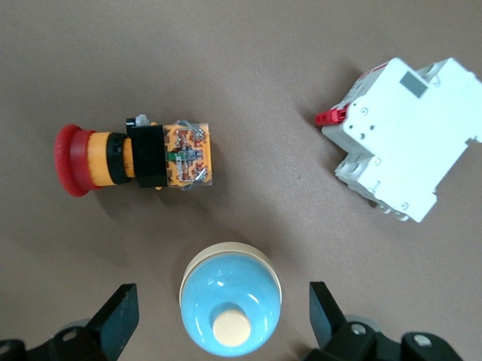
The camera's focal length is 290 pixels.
In the frame, the glossy blue dome relative to the white circuit breaker is on the left.
Toward the white circuit breaker, the glossy blue dome must move in the image in this vertical direction: up.
